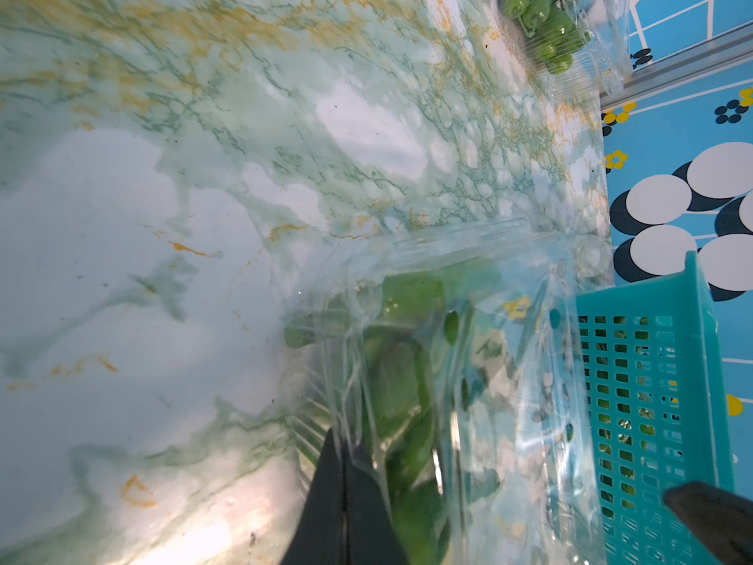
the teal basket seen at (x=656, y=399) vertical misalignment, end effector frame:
down 4 inches
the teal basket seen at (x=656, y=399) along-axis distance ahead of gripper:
4 inches
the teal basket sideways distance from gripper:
right 9 inches
